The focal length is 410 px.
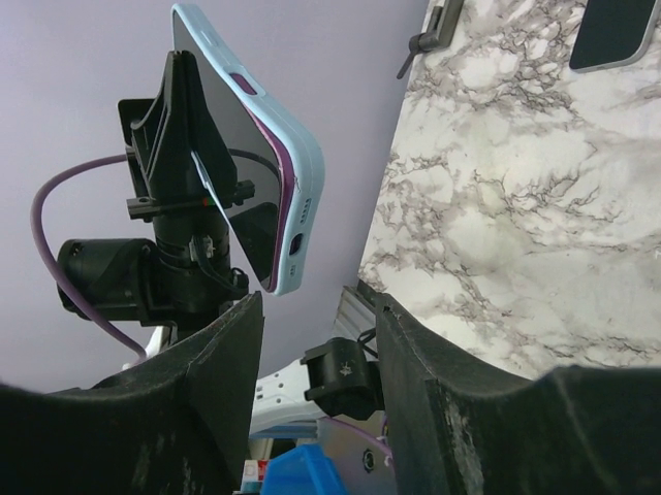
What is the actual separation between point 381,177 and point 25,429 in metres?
0.757

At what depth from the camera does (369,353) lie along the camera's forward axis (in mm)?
598

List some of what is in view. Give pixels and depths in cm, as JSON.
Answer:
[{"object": "light blue phone case", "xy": [302, 175], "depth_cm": 12.9}, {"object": "dark flat slab", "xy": [617, 31], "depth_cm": 35.2}]

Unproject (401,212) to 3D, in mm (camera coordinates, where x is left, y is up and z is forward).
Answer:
(-109, 61, 655)

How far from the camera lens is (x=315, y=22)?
67.0cm

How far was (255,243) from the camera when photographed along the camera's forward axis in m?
0.179

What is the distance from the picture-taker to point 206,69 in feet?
0.601

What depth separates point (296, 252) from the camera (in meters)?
0.155

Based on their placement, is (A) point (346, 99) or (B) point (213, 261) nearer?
(B) point (213, 261)

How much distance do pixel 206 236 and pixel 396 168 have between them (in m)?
0.464

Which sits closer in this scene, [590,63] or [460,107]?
[590,63]

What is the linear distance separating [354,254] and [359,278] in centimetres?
5.5

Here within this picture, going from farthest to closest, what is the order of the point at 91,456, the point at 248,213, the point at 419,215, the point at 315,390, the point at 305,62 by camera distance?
1. the point at 305,62
2. the point at 419,215
3. the point at 315,390
4. the point at 248,213
5. the point at 91,456

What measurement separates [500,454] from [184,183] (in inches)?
9.08

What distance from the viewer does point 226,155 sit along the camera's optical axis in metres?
0.200

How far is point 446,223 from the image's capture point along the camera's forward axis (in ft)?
1.772

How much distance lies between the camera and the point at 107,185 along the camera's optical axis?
627 millimetres

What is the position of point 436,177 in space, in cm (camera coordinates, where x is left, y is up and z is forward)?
(-14.6, 10.4, 57.8)
